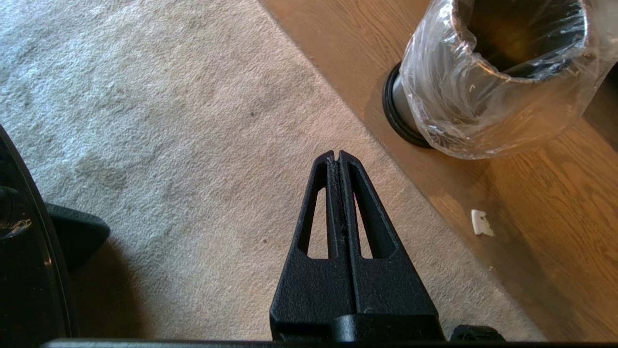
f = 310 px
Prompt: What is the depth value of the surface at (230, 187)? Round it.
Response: 69 centimeters.

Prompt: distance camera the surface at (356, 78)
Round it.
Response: The surface at (356, 78) sits about 75 centimeters away.

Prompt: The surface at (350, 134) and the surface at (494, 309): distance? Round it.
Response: ~49 centimeters

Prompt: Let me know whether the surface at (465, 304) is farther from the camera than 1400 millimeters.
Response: No

